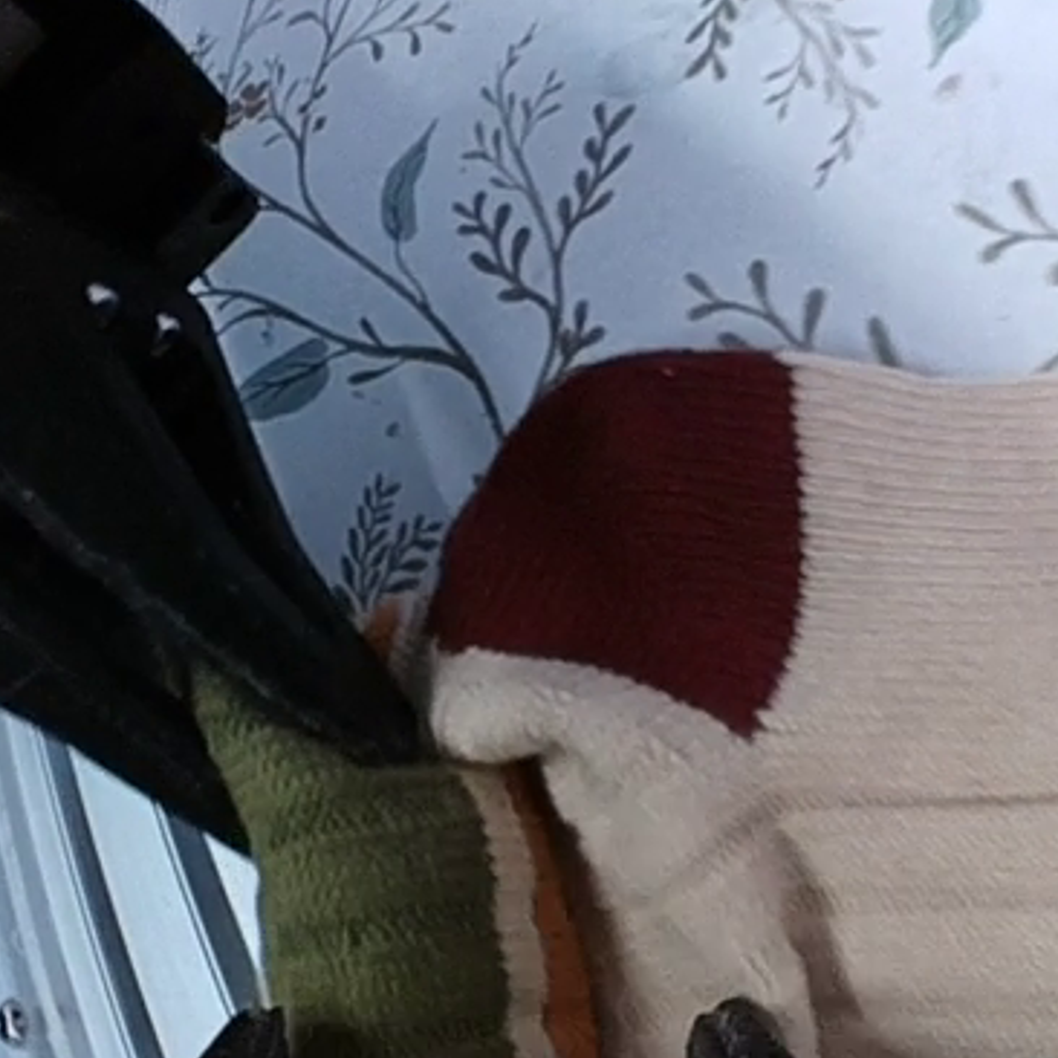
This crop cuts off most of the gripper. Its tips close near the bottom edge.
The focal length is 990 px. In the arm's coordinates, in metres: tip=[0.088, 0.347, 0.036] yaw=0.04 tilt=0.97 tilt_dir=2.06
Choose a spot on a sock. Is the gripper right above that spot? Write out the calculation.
Sock: pixel (958, 712)
Spot straight below the gripper: (492, 1048)
Gap right in the picture ≈ 0.048 m
Gap up in the picture ≈ 0.031 m
Picture right, in the arm's axes = (cos(yaw), sin(yaw)) = (cos(0.04), sin(0.04)) = (0.999, 0.040)
Picture up, in the arm's axes = (-sin(yaw), cos(yaw)) = (-0.040, 0.999)
Move = gap right × picture right + gap up × picture up = 0.048 × (0.999, 0.040) + 0.031 × (-0.040, 0.999) = (0.047, 0.033) m
New position = tip + move = (0.088, 0.347) + (0.047, 0.033) = (0.135, 0.380) m
Length of the move = √(0.047² + 0.033²) = 0.057 m
Lined up (within 0.02 m)? 0.057 ≥ 0.02, so no
